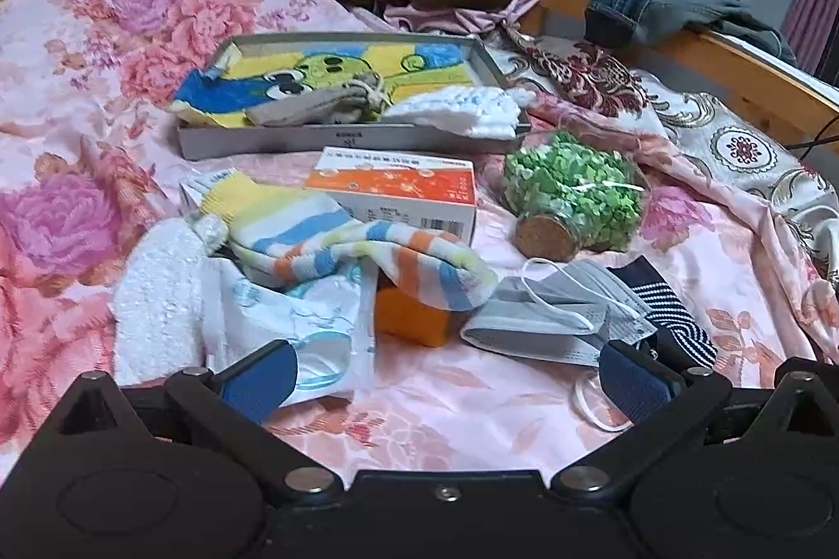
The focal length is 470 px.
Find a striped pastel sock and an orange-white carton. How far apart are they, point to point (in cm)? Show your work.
Striped pastel sock: pixel (342, 247), depth: about 21.6 cm
Orange-white carton: pixel (398, 191), depth: about 33.7 cm
Offset in the image plane: about 3.9 cm
Depth offset = 33.7 - 21.6 = 12.1 cm
Straight-line distance = sqrt(offset in the image plane^2 + depth offset^2) = sqrt(3.9^2 + 12.1^2) = 12.7 cm
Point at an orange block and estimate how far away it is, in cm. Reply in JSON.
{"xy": [411, 319], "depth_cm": 26.7}
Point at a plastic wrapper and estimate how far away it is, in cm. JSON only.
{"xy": [292, 326], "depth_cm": 17.7}
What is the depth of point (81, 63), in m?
0.443
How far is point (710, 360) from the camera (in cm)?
27.9
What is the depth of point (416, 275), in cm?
21.8
